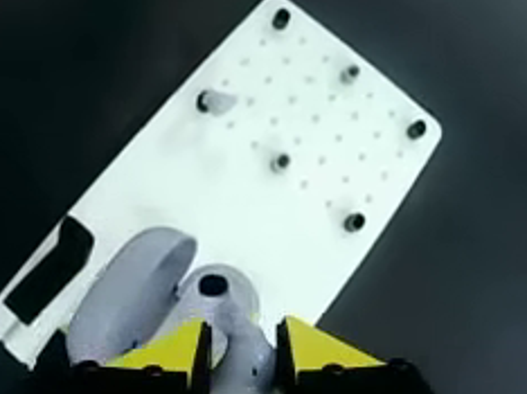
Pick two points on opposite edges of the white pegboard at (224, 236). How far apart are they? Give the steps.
Physical size: about 15.9 cm
Opposite edges: (126, 150), (318, 319)
Size in pixels = sqrt((318 - 126)^2 + (319 - 150)^2) = 256 px
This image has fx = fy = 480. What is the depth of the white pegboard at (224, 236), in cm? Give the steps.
Distance from the camera = focal length * physical size / size in pixels = 480 * 15.9 / 256 = 29.8 cm
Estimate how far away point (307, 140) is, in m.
0.31
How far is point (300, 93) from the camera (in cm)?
31.6
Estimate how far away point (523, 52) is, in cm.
37.0
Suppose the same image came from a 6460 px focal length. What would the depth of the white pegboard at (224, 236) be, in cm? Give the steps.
Distance from the camera = focal length * physical size / size in pixels = 6460 * 15.9 / 256 = 401.2 cm
